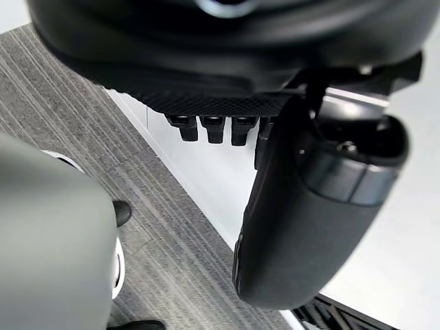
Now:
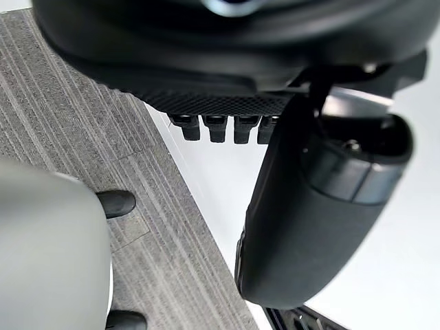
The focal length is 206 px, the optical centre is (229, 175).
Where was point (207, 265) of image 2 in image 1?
[217, 262]
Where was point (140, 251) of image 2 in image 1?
[146, 260]
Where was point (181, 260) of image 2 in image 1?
[189, 262]
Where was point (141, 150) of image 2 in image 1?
[127, 159]
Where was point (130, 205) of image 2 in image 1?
[125, 215]
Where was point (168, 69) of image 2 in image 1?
on the gripper
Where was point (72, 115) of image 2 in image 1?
[51, 137]
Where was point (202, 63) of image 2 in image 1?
on the gripper
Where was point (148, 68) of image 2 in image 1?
on the gripper
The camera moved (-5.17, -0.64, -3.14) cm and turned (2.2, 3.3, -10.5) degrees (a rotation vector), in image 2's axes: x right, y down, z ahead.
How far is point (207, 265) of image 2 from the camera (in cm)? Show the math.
In image 1: (217, 262)
Lens distortion: small
Corrected for the turn = (217, 262) rotated by (-2.2, -3.3, 10.5) degrees = (188, 267)
Disparity in x = 188 - 207 = -19 px
Pixels from centre = 188 - 229 = -41 px
Depth = (focal length * move right - pixels from centre * move ahead) / disparity = (206 * (-5.17) - (-41) * (-3.14)) / (-19) = (-1065.02 - 128.74) / (-19) = -1193.76 / (-19) = 62.8 cm
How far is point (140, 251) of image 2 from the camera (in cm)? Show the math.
In image 1: (146, 260)
Lens distortion: small
Corrected for the turn = (146, 260) rotated by (-2.2, -3.3, 10.5) degrees = (115, 253)
Disparity in x = 115 - 140 = -25 px
Pixels from centre = 115 - 229 = -114 px
Depth = (focal length * move right - pixels from centre * move ahead) / disparity = (206 * (-5.17) - (-114) * (-3.14)) / (-25) = (-1065.02 - 357.96) / (-25) = -1422.98 / (-25) = 56.9 cm
